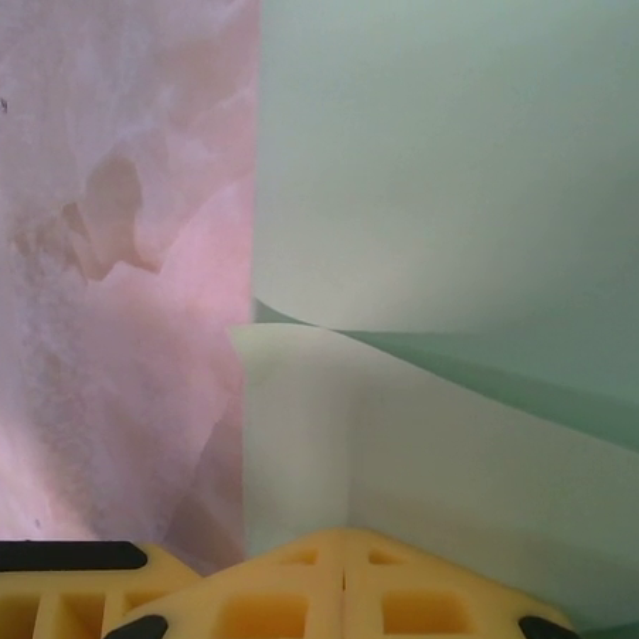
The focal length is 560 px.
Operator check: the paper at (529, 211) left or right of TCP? right
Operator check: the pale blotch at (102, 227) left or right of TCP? left
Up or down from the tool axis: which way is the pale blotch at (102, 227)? up
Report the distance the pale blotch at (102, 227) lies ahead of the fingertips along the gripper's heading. ~6.2cm
